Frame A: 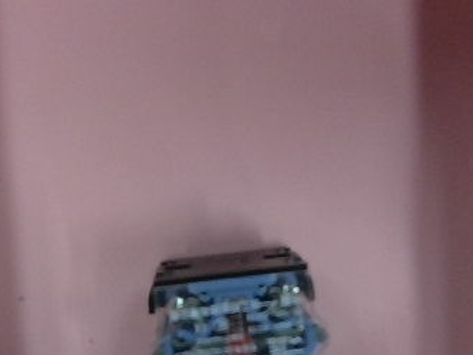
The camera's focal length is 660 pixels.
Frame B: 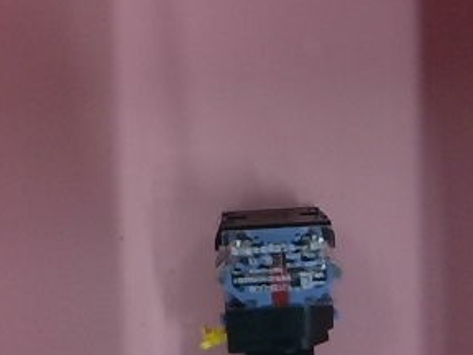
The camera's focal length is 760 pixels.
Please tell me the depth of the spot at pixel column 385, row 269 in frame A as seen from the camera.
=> 6.4 inches
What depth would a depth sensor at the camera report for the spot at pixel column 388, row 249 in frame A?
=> 6.4 inches
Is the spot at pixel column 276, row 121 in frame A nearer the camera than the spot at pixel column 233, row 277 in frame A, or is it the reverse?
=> the spot at pixel column 233, row 277 in frame A
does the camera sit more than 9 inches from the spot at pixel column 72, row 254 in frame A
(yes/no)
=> no
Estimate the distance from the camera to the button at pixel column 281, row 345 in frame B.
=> 8.7 inches
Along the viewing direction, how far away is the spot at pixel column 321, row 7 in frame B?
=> 9.2 inches
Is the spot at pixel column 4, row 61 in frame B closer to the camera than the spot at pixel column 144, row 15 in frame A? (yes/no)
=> no
